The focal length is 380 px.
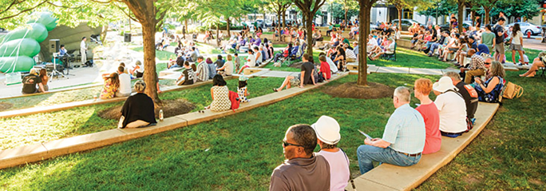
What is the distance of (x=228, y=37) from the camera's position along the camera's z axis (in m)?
38.3

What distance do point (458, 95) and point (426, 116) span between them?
1.27m

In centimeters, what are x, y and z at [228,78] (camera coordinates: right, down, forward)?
(-185, -73, 1589)

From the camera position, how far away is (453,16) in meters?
27.8

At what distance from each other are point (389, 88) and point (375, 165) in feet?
20.3

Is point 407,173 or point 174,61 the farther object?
point 174,61

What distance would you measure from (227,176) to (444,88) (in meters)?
3.76

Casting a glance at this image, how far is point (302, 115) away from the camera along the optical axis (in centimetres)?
907

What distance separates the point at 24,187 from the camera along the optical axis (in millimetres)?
5352

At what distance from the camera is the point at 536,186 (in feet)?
16.6

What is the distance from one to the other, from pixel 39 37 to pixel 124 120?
18858 millimetres

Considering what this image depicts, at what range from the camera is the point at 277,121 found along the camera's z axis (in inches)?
335

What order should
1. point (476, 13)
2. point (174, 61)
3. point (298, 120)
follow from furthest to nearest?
point (476, 13)
point (174, 61)
point (298, 120)

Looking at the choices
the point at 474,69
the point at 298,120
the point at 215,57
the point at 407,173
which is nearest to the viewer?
the point at 407,173

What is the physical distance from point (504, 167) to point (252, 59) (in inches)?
535

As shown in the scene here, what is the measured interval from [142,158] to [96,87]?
393 inches

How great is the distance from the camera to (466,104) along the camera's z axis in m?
7.09

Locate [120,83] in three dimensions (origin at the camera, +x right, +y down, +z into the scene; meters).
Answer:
(-4.72, -0.36, 11.69)

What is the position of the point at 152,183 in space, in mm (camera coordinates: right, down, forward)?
(-1721, 1265, 5406)

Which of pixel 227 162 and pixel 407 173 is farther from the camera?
pixel 227 162

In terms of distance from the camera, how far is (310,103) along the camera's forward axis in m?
10.3

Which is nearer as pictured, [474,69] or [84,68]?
[474,69]

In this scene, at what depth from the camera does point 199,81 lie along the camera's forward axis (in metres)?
14.7
